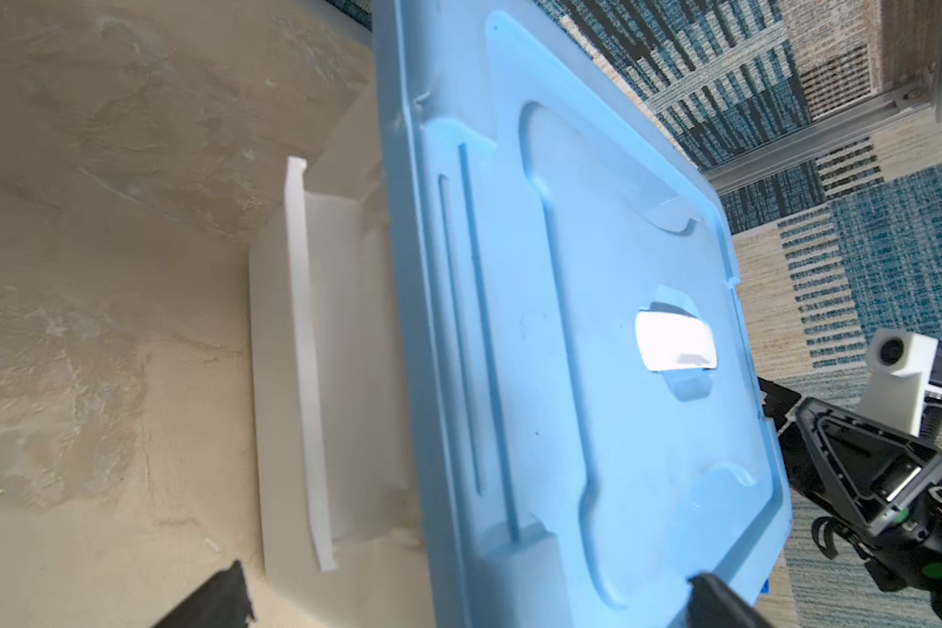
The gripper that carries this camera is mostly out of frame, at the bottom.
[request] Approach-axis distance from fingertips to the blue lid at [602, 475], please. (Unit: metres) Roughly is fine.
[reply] Around 0.05 m forward.
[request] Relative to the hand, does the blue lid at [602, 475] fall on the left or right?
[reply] From what I can see, right.
